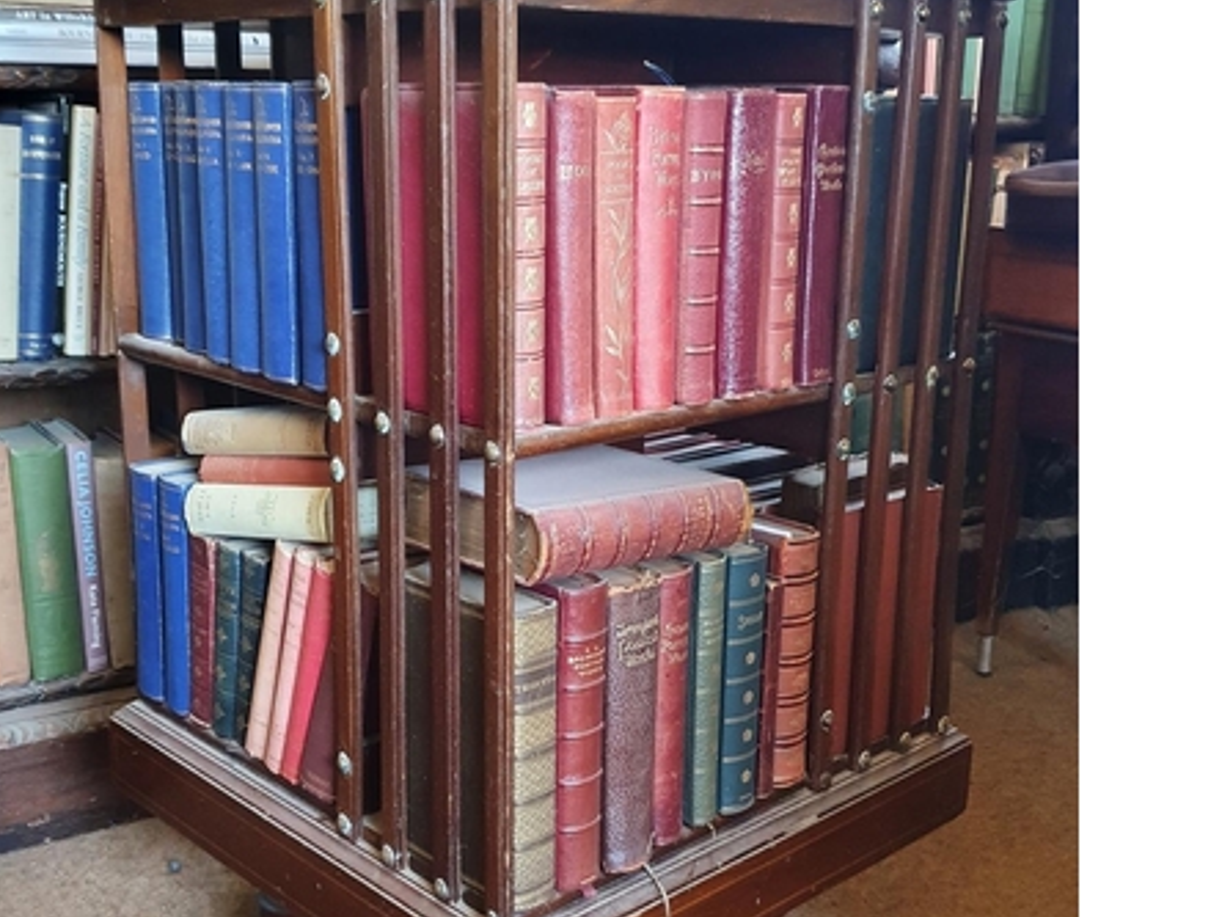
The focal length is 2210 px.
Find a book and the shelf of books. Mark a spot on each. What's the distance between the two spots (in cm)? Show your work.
Book: pixel (590, 510), depth ≈ 136.5 cm
Shelf of books: pixel (546, 414), depth ≈ 133.4 cm
Offset across the image ≈ 6.5 cm
Depth offset = 136.5 − 133.4 = 3.1 cm
Straight-line distance = √(offset across the image² + depth offset²) = √(6.5² + 3.1²) = 7.2 cm
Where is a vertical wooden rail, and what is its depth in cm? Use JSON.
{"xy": [499, 395], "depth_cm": 128.8}
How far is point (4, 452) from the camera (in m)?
1.876
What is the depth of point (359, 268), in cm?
139.0
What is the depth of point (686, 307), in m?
1.386
